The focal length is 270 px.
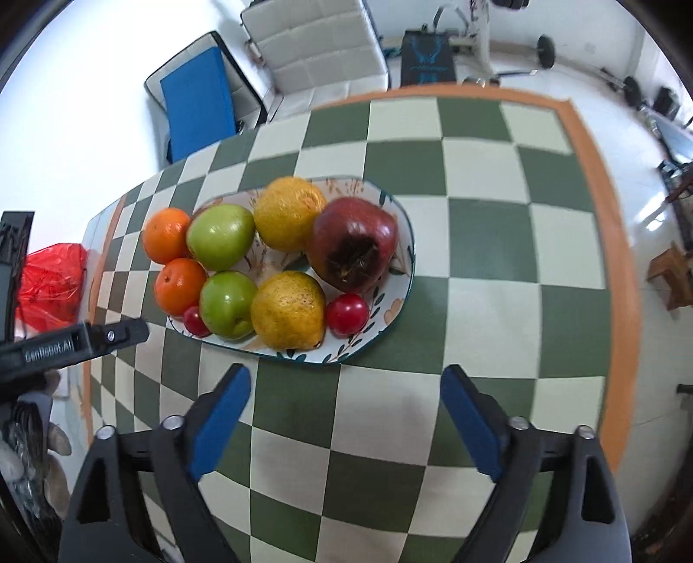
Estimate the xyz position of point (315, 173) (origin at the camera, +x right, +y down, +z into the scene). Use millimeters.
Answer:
(-31, -130, 265)

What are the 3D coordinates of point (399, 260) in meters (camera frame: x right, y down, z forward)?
(0.040, -0.025, 0.194)

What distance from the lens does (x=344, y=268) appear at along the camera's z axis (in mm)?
165

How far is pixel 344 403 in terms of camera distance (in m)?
0.205

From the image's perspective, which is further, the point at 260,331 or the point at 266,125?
the point at 266,125

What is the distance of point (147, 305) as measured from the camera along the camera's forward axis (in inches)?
12.35

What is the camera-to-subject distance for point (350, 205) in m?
0.164

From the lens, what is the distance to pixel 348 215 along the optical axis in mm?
159

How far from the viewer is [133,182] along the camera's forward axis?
0.726 metres

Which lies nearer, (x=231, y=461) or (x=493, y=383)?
(x=493, y=383)

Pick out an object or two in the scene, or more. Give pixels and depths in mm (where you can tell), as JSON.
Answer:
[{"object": "oval patterned plate", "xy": [399, 207], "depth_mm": 196}, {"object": "red plastic bag", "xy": [51, 286]}, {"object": "dark red pomegranate", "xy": [355, 242], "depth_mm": 156}]

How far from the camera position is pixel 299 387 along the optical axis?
0.718 feet

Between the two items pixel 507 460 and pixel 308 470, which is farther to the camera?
pixel 308 470

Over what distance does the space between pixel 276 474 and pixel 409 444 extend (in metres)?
0.130

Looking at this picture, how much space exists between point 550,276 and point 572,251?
38 millimetres

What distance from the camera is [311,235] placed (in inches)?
6.77

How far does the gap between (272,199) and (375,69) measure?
33.30 inches

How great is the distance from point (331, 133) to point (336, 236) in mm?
194
